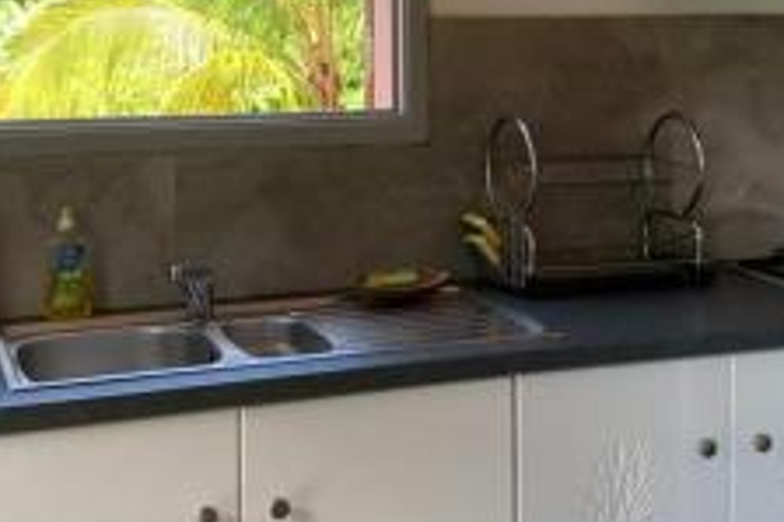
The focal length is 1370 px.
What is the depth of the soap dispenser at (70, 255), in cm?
247.9
